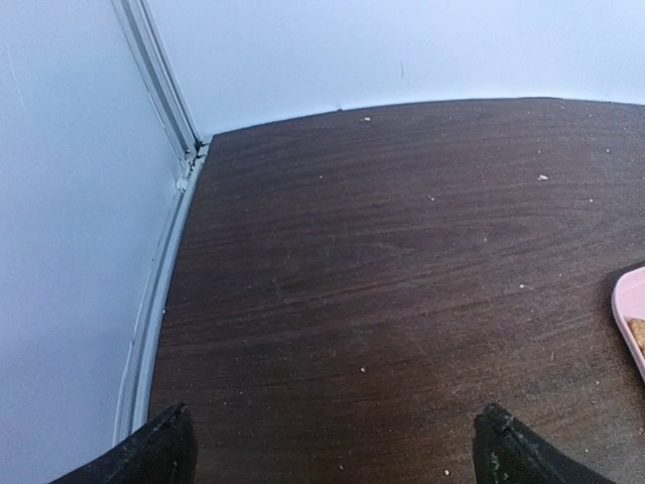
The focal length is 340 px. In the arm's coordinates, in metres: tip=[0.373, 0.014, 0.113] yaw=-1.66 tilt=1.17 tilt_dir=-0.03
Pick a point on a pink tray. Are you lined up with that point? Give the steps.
Pink tray: pixel (621, 305)
Going straight down, the gripper lands at: (358, 465)
Gap right in the picture: about 0.205 m
Gap up in the picture: about 0.078 m
Picture right, in the arm's axes = (cos(yaw), sin(yaw)) = (cos(-1.66), sin(-1.66)) = (-0.089, -0.996)
Picture up, in the arm's axes = (-sin(yaw), cos(yaw)) = (0.996, -0.089)
Move = gap right * picture right + gap up * picture up = 0.205 * (-0.089, -0.996) + 0.078 * (0.996, -0.089) = (0.059, -0.211) m
New position = tip + move = (0.373, 0.014) + (0.059, -0.211) = (0.432, -0.197) m
Distance to move = sqrt(0.059^2 + (-0.211)^2) = 0.219 m
Lined up (within 0.02 m)? 0.219 >= 0.02, so no
